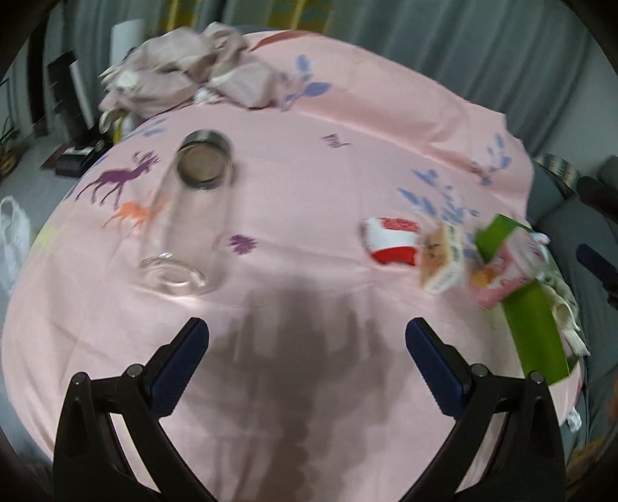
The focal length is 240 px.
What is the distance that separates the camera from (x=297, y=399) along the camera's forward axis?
147mm

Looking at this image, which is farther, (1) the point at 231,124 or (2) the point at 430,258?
(1) the point at 231,124

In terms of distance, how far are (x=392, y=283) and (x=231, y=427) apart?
7.78 inches

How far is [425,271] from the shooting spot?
0.248 m

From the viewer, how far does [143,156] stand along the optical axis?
0.248 metres

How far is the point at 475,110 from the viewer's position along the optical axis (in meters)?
0.471

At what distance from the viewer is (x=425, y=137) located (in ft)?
1.686

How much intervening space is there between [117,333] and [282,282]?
0.489 feet

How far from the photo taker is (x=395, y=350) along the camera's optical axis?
0.187m

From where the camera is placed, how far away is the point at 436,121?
0.482 metres

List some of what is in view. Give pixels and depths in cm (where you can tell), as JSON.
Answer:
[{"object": "tan rectangular carton", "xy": [442, 259], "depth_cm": 21.9}, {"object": "red-and-white packet", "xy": [390, 243], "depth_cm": 23.0}, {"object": "clear glass jar", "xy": [185, 216]}, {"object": "green box", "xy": [533, 305]}]

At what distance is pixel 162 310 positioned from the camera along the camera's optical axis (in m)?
0.157

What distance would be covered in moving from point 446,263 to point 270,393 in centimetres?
19.7

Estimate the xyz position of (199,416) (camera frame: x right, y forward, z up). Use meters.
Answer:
(-0.074, 0.119, -0.110)

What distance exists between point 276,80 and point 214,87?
0.486 feet

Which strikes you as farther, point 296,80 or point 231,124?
point 296,80

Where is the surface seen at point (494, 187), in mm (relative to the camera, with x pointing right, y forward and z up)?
(580, 553, 204)

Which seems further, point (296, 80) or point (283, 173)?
point (296, 80)
